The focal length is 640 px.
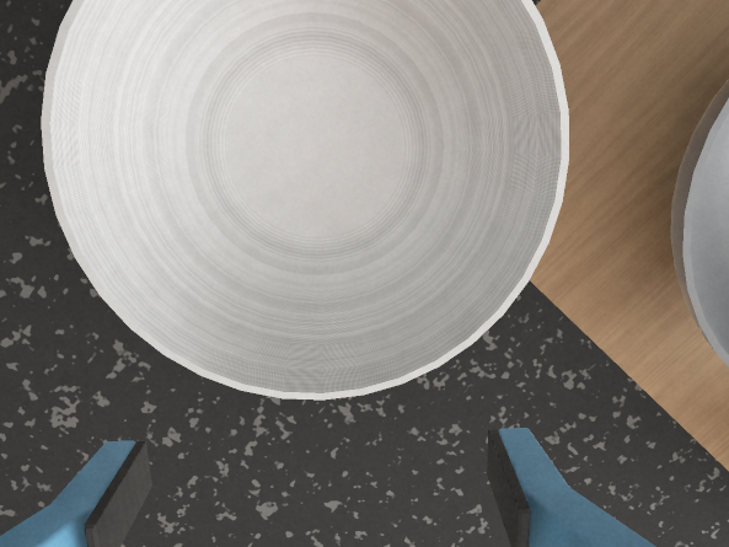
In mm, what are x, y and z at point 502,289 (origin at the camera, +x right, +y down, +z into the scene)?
(54, 6, 250)

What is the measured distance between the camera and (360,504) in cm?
33.6

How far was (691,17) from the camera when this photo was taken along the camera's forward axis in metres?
0.277

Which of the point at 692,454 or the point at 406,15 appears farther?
the point at 692,454

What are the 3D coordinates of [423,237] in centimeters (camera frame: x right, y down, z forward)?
(2.6, -1.6, 28.4)

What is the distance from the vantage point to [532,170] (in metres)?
0.247

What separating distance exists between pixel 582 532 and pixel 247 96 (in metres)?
0.228

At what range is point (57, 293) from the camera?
298mm

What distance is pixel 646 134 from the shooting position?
29.0 centimetres

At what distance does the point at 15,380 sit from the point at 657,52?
333 millimetres

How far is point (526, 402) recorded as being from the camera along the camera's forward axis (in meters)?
0.324

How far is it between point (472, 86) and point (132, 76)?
133 millimetres

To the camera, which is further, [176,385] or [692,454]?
[692,454]

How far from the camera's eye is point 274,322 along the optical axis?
0.908 ft

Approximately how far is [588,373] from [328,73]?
19.3 centimetres

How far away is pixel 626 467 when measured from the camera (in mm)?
337
